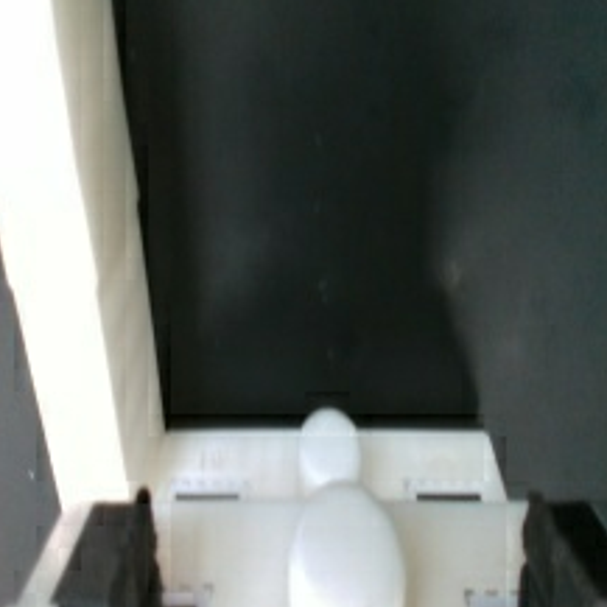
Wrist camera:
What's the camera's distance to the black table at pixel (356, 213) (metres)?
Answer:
roughly 0.135 metres
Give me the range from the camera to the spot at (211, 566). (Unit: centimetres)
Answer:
roughly 9.5 centimetres
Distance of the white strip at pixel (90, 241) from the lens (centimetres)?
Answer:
roughly 11.0 centimetres
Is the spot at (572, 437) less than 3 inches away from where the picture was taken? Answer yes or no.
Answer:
no
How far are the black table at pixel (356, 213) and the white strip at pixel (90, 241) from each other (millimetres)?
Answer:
roughly 73 millimetres
